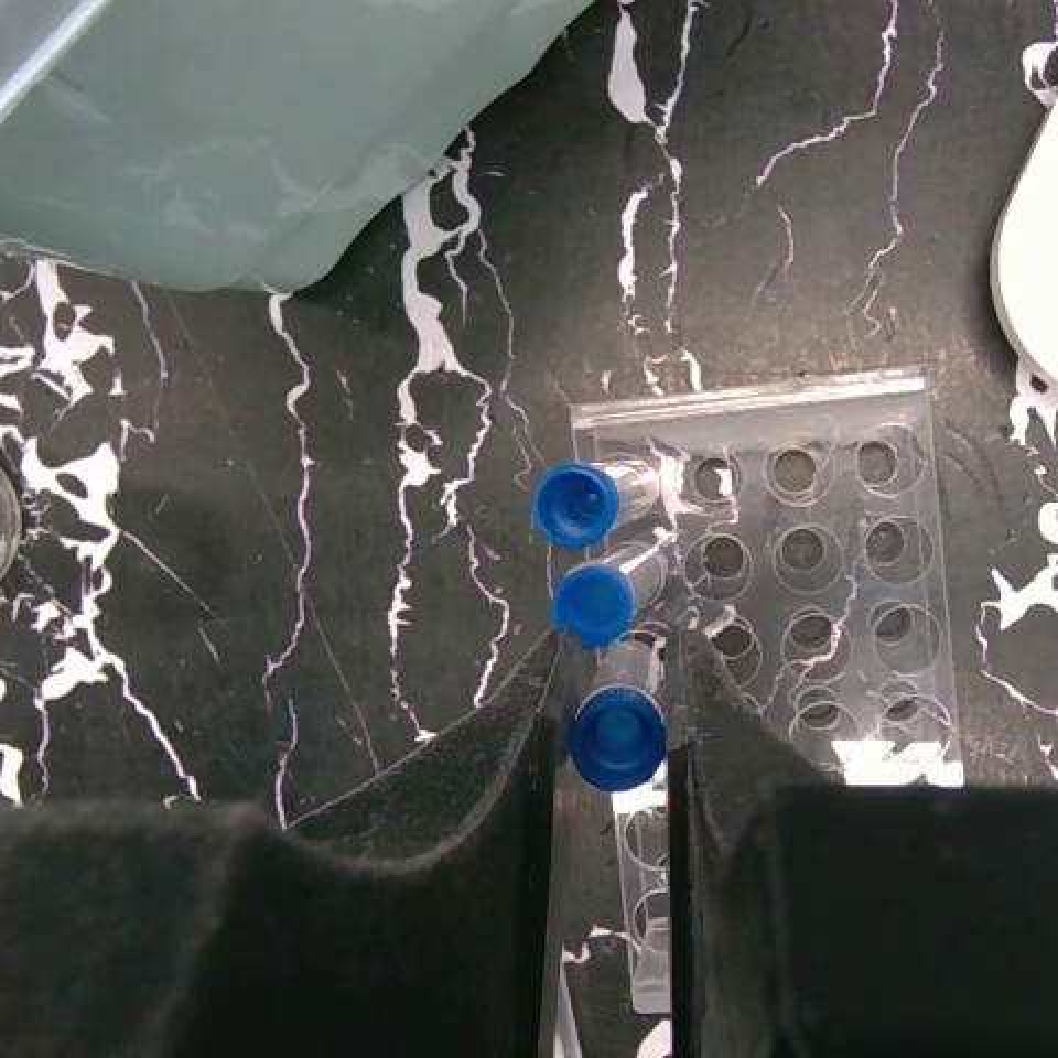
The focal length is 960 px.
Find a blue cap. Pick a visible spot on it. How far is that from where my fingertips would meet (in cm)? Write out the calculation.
Where the fingertips would meet: at (621, 652), depth ≈ 14.9 cm
Blue cap: at (620, 737), depth ≈ 11.7 cm
Forward = object depth - fingertip depth = 11.7 - 14.9 = -3.2 cm
Right of the fingertips ≈ 0.2 cm
Down from the fingertips ≈ 0.7 cm
Total distance = √(forward² + right² + down²) = √((-3.2)² + 0.2² + 0.7²) = 3.3 cm
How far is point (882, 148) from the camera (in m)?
0.228
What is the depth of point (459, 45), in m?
0.189
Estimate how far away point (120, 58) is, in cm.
11.7
